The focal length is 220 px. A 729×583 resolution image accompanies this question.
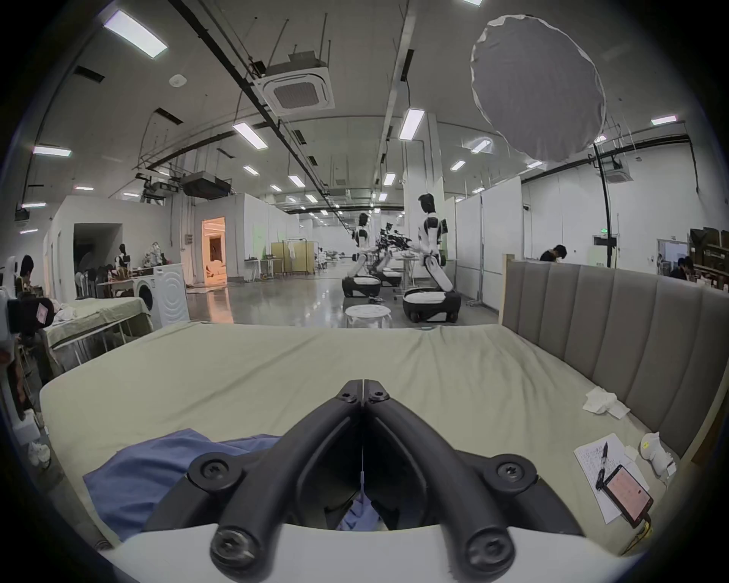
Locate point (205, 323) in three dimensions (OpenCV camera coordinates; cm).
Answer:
(-95.9, 19.4, 105.8)

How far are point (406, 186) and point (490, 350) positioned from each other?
5725 mm

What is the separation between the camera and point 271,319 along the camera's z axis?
2.911 meters

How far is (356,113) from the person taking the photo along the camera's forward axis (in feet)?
15.762

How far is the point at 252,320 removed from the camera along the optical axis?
2818mm

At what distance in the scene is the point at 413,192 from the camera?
5.449 meters

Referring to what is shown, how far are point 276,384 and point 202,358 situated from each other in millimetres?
384

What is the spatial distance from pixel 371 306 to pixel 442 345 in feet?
2.561

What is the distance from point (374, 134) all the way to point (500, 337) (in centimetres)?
737.8

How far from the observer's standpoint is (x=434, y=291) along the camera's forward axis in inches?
97.84

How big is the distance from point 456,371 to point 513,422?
0.272 meters

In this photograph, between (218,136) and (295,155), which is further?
(295,155)

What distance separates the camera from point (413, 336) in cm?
93.9

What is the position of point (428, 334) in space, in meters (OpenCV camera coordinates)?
(0.290, 0.198, 0.946)

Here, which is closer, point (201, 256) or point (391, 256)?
point (391, 256)

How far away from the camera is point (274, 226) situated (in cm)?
728.5

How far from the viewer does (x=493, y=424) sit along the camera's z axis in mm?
365

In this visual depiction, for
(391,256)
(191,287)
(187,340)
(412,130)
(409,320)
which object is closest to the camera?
(187,340)

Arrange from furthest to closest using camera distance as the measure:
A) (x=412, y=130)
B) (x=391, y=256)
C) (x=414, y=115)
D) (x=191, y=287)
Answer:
(x=191, y=287) → (x=391, y=256) → (x=412, y=130) → (x=414, y=115)

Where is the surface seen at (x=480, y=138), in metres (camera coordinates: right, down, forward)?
(3.993, -5.274, 5.488)

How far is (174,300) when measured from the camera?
6.830ft

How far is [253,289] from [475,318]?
5170 millimetres
